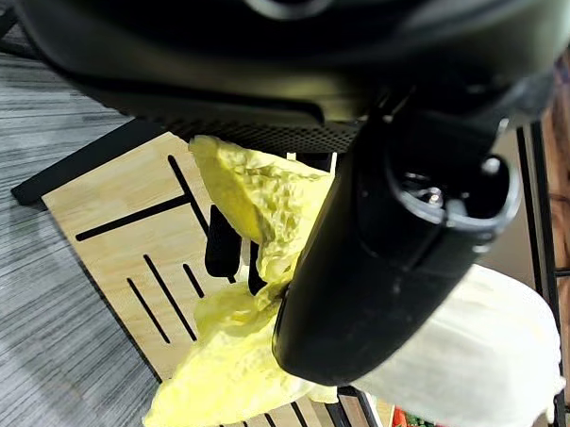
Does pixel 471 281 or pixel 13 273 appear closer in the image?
pixel 471 281

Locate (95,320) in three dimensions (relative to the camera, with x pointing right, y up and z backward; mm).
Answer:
(-492, -278, -761)

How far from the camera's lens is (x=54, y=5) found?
0.043 metres

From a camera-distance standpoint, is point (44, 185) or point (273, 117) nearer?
point (273, 117)

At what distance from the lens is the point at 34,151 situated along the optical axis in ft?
2.488

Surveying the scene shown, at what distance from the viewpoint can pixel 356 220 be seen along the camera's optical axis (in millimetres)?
61

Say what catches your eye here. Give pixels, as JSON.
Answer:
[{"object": "cabbage", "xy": [263, 222]}]

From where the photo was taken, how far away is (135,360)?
81.9cm

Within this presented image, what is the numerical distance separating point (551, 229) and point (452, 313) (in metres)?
0.707

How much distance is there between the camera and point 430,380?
0.114 m

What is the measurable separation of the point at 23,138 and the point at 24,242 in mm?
269

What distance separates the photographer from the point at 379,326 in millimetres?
72

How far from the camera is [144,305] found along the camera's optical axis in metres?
0.697

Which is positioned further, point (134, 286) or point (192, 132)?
point (134, 286)

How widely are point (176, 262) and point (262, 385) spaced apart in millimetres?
519

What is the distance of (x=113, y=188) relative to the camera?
0.581m

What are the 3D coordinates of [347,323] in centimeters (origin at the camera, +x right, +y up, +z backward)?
(1.7, -2.9, -7.5)

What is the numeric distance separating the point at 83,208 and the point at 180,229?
23.8 centimetres
